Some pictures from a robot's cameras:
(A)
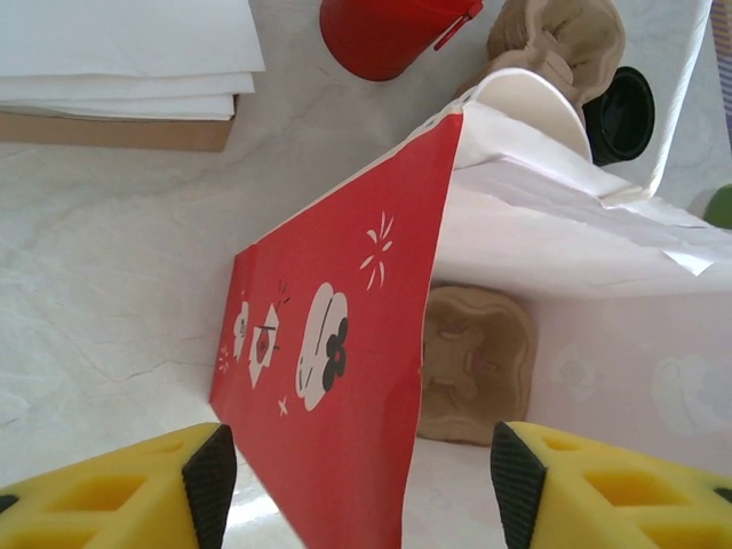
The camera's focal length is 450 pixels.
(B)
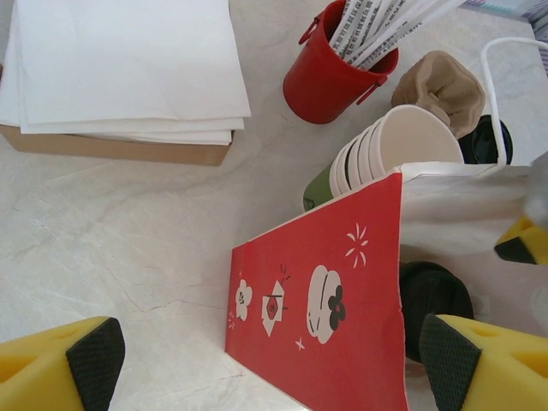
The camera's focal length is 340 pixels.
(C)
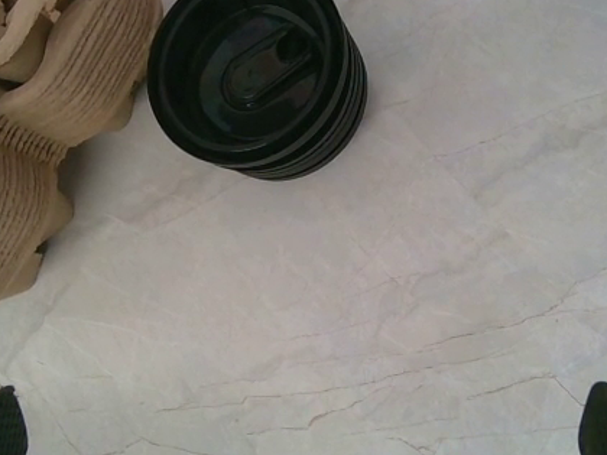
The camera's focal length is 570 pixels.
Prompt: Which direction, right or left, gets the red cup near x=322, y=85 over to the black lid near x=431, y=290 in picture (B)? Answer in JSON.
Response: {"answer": "right"}

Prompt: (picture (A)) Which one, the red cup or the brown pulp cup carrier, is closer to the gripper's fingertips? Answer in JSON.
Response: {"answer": "brown pulp cup carrier"}

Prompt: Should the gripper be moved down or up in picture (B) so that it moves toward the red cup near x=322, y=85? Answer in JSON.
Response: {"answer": "up"}

